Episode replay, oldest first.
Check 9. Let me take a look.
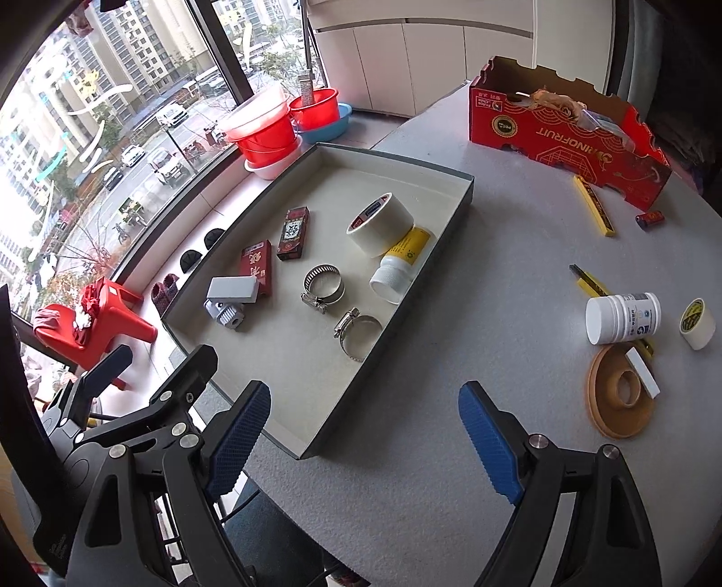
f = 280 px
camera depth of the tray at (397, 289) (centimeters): 20.2
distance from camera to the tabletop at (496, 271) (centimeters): 22.9
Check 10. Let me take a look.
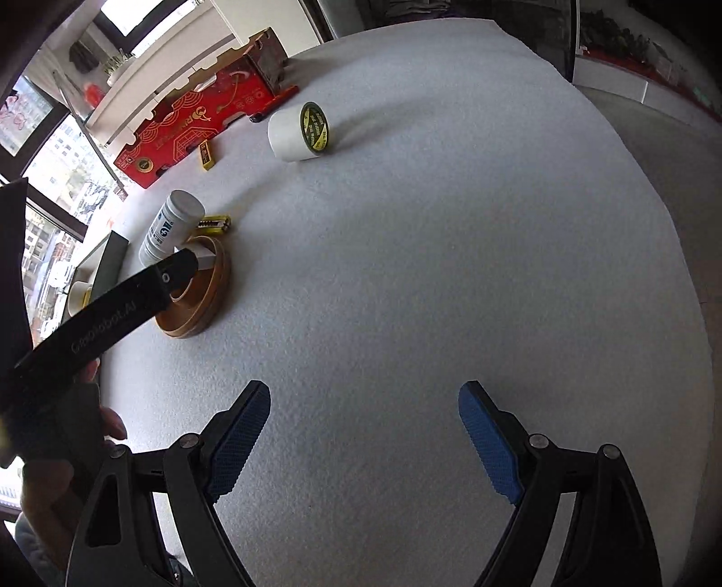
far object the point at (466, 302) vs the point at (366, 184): point at (366, 184)
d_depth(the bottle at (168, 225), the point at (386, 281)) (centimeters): 2.8
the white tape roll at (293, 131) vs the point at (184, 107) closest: white tape roll at (293, 131)
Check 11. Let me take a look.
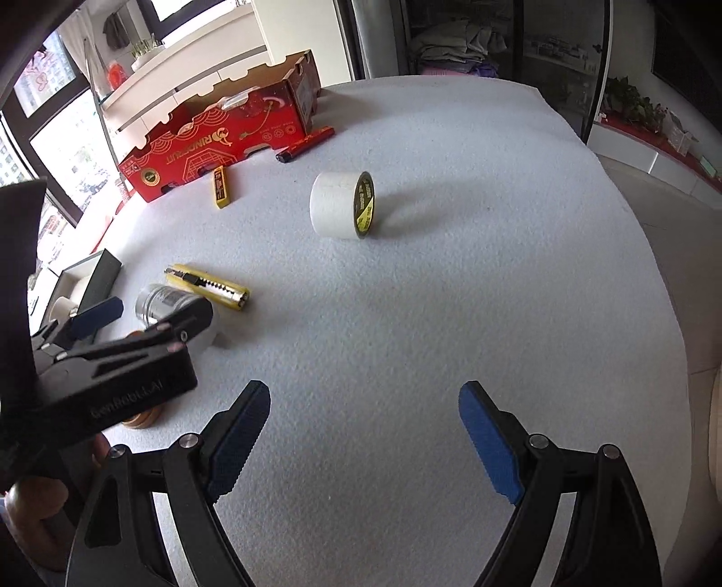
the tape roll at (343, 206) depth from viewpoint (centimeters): 16.2
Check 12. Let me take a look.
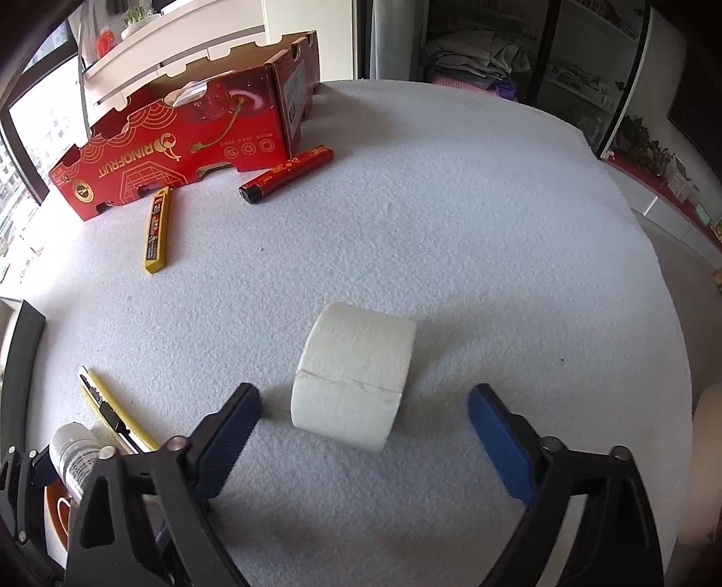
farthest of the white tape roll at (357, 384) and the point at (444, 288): point at (444, 288)
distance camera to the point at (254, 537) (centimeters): 8.4
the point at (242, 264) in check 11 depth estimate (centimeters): 20.9
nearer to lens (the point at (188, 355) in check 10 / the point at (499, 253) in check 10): point at (499, 253) in check 10
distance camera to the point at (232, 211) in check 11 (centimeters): 24.9
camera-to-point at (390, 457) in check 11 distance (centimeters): 12.9
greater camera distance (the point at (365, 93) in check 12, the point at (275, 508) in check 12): point at (365, 93) in check 12
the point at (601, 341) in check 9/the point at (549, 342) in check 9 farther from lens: point at (549, 342) in check 9
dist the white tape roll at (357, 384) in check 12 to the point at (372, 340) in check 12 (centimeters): 1.4
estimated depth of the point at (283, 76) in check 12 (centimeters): 13.9
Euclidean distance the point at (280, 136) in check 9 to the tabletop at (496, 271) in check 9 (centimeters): 127.2
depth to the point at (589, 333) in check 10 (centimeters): 10.8
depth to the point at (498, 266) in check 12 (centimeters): 14.9
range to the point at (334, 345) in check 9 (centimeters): 22.5
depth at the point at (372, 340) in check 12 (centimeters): 8.0
